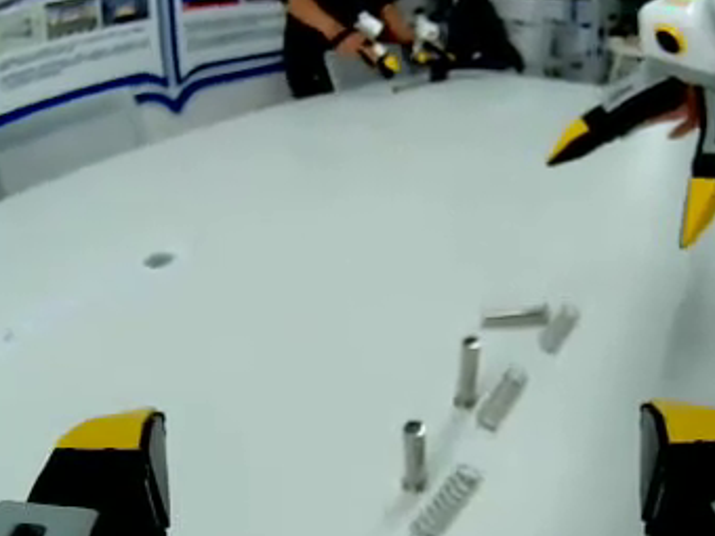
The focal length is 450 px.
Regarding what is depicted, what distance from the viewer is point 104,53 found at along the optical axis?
5.571 ft

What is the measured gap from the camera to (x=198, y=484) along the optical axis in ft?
0.84

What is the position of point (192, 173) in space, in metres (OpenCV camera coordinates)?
(-0.308, -0.166, 0.771)

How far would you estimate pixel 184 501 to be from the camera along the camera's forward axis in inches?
9.59

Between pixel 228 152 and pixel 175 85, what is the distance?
1.56 m

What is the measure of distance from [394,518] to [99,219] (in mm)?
615

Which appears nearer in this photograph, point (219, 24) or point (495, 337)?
point (495, 337)

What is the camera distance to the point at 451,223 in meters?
0.54

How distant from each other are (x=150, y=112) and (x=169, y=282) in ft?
6.40

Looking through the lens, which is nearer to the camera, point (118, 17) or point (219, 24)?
point (118, 17)

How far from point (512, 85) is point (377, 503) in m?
1.53

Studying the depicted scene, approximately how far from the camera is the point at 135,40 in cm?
179.2

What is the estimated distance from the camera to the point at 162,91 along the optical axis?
2024 millimetres

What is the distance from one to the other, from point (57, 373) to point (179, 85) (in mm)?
2143

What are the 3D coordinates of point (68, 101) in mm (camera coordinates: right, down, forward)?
(-1374, -709, 1656)

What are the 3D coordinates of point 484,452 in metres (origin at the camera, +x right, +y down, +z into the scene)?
(0.079, 0.123, 0.265)

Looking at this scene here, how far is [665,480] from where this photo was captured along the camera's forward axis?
6.7 centimetres

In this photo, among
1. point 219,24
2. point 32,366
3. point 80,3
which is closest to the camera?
point 32,366

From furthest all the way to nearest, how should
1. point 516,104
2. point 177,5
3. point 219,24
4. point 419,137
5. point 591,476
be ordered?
point 219,24 → point 177,5 → point 516,104 → point 419,137 → point 591,476

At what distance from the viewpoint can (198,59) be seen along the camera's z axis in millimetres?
2097

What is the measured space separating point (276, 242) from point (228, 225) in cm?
8.9

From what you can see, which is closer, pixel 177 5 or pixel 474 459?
pixel 474 459

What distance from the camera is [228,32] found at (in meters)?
2.15
